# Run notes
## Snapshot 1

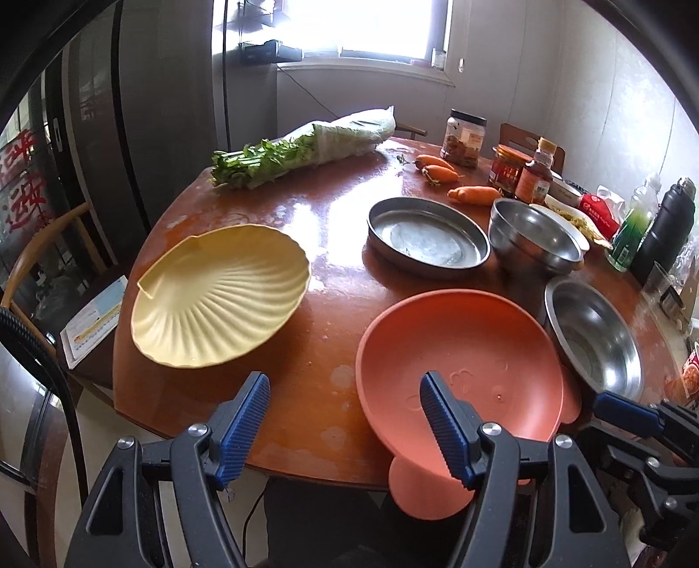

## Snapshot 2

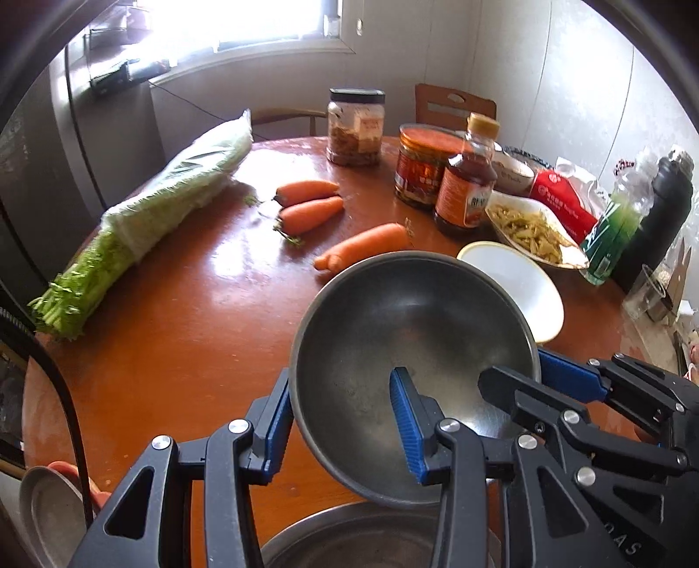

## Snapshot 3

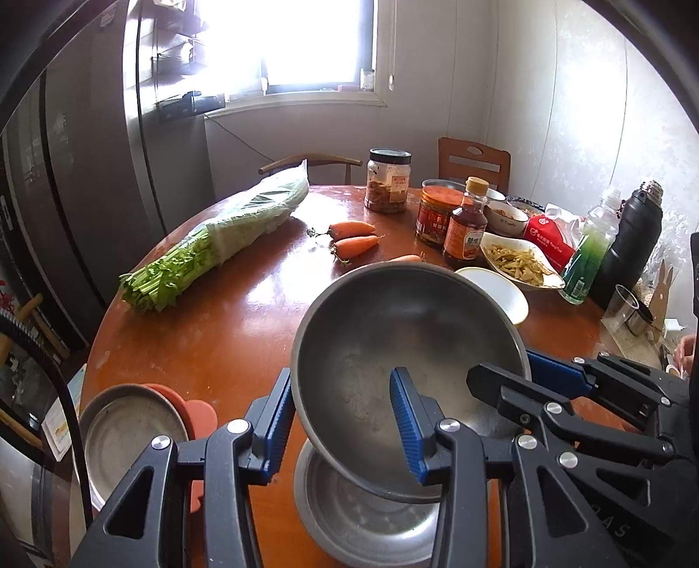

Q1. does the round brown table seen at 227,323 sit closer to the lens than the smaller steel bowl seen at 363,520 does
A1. no

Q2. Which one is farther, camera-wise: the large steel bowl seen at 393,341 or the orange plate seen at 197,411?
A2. the orange plate

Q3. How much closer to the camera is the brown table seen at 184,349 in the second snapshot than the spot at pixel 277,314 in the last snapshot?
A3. 5.4 inches

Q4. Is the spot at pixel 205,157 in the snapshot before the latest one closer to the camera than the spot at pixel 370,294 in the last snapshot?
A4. no

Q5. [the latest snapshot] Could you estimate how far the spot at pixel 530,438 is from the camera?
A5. roughly 2.5 inches

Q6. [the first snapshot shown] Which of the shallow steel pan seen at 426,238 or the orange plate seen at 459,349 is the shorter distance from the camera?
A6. the orange plate

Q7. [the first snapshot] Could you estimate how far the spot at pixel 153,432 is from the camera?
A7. roughly 5.0 inches

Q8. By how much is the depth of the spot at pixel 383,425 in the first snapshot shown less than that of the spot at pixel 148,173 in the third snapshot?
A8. 20.0 inches

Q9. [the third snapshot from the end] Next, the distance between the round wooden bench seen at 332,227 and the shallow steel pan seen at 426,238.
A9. roughly 4.2 inches

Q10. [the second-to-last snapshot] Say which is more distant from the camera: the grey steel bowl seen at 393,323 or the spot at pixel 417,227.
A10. the spot at pixel 417,227

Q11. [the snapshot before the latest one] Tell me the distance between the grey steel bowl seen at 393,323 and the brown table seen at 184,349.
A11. roughly 6.9 inches

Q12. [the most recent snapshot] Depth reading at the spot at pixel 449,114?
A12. roughly 42.9 inches

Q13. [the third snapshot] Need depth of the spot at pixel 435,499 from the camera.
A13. roughly 3.1 inches

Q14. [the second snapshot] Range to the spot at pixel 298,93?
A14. roughly 35.4 inches

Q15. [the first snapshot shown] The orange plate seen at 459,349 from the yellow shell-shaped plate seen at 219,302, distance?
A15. roughly 7.4 inches

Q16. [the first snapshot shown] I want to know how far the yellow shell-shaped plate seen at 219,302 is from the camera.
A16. roughly 7.7 inches

